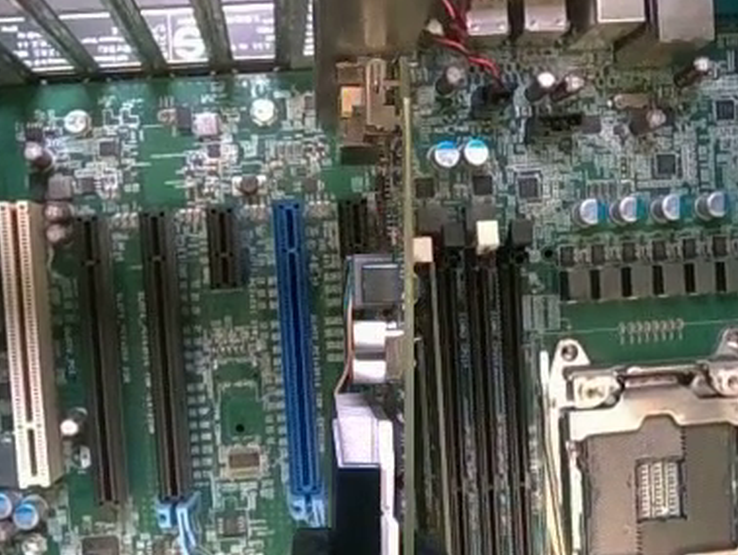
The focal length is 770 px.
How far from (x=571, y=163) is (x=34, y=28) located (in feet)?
0.536

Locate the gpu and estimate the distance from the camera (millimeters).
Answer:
[371, 428], 143 millimeters

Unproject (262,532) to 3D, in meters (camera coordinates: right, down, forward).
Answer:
(-0.034, 0.081, 0.240)

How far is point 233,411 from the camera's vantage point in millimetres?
239

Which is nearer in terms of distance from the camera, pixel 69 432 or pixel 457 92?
pixel 69 432

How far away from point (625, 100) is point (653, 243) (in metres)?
0.046

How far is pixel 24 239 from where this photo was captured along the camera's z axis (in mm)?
221

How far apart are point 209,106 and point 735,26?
171 millimetres

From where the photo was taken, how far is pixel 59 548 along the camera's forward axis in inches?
9.17

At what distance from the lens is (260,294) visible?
0.241 meters

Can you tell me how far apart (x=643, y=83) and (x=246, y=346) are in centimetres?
15.2

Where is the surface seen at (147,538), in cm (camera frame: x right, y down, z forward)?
(-7.0, 8.3, 23.6)

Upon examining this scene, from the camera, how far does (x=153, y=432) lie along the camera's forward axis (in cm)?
23.6

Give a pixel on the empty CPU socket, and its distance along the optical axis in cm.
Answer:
(658,495), 25.5 cm

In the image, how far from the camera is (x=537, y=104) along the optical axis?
251mm

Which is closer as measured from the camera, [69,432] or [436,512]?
[69,432]

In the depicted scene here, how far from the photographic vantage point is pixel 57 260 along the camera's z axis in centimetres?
23.2

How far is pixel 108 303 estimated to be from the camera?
0.233m
